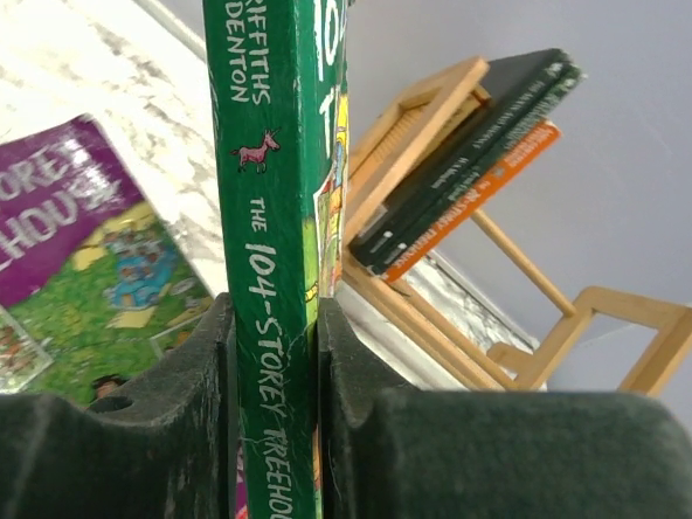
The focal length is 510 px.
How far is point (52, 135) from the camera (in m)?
0.243
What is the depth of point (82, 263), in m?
0.227
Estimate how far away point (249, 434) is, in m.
0.132
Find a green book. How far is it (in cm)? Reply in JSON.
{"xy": [276, 1], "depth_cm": 9.7}
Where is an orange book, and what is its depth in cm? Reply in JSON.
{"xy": [545, 132], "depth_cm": 39.4}
